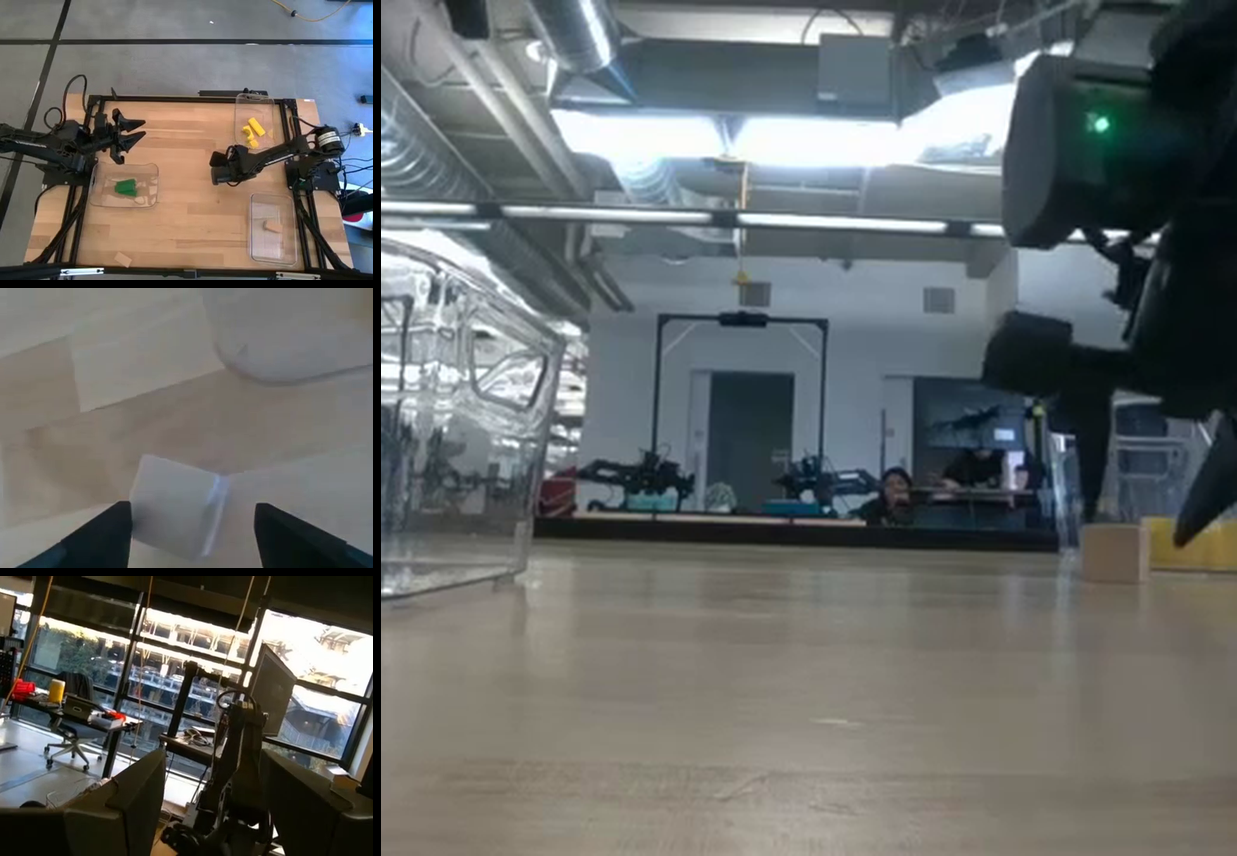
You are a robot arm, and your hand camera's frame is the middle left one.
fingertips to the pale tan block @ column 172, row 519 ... 0.010 meters
